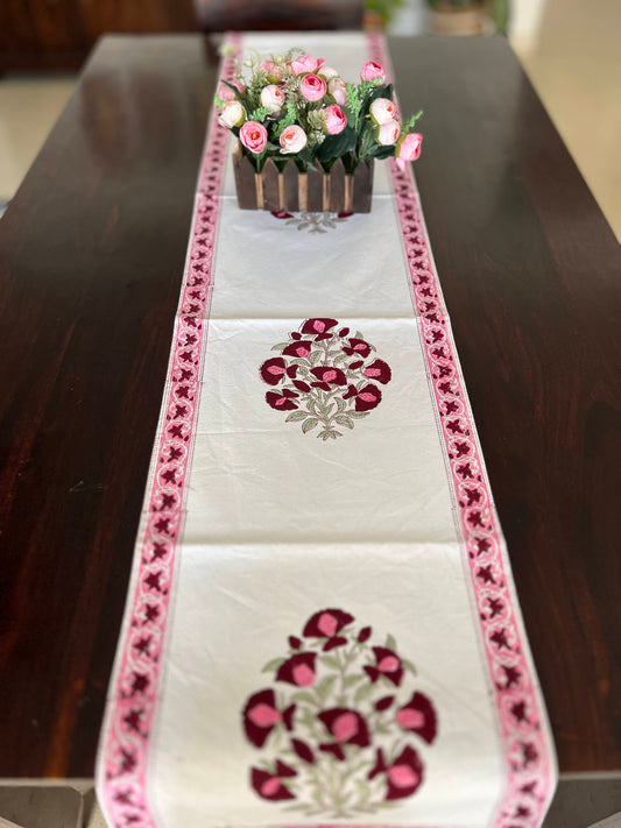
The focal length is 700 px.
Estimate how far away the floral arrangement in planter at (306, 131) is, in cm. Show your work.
Opposite edges: (216, 115), (421, 115)
Real size: about 37.6 cm
Apparent size = 421 - 216 = 205 px
Distance from the camera = focal length * real size / apparent size = 700 * 37.6 / 205 = 128.4 cm
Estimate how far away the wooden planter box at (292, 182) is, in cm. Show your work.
Opposite edges: (234, 176), (372, 193)
Real size: about 27.2 cm
Apparent size = sqrt((372 - 234)^2 + (193 - 176)^2) = 139 px
Distance from the camera = focal length * real size / apparent size = 700 * 27.2 / 139 = 137.0 cm
